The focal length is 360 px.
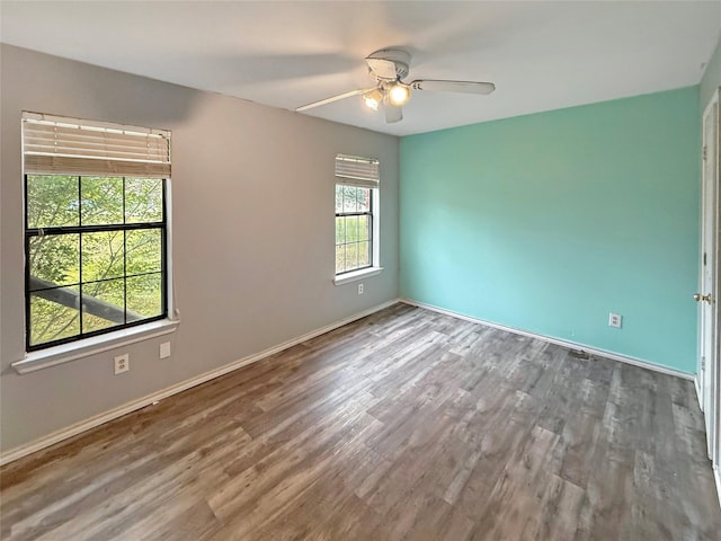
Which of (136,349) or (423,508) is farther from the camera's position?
(136,349)

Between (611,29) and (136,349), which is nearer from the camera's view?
(611,29)

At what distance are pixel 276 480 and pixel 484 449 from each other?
4.09 ft

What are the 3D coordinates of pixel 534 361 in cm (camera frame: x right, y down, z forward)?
(164, 85, 337)

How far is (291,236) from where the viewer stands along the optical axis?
3.61 meters

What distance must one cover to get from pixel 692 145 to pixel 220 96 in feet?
12.4

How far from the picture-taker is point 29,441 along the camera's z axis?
2154mm

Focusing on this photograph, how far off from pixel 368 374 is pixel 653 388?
7.53ft

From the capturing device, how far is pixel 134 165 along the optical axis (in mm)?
2469

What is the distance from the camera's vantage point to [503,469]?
2.03m

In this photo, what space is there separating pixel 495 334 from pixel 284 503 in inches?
117

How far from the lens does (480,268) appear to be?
4289 millimetres

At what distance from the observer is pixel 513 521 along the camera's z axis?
1.70 metres

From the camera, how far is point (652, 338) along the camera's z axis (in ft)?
10.4

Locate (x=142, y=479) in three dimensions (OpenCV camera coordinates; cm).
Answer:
(-119, 114, 195)

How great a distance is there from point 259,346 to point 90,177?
6.26 ft

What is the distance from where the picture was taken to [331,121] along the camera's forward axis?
389 cm

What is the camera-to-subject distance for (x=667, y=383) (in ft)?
9.63

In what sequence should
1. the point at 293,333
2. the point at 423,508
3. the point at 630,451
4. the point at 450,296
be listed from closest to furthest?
the point at 423,508 < the point at 630,451 < the point at 293,333 < the point at 450,296

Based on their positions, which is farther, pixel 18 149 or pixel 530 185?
pixel 530 185

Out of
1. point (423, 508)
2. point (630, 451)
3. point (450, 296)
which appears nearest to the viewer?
point (423, 508)

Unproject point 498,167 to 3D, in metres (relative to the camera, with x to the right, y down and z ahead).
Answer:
(1.54, -1.15, 3.98)

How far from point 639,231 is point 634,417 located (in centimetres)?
160
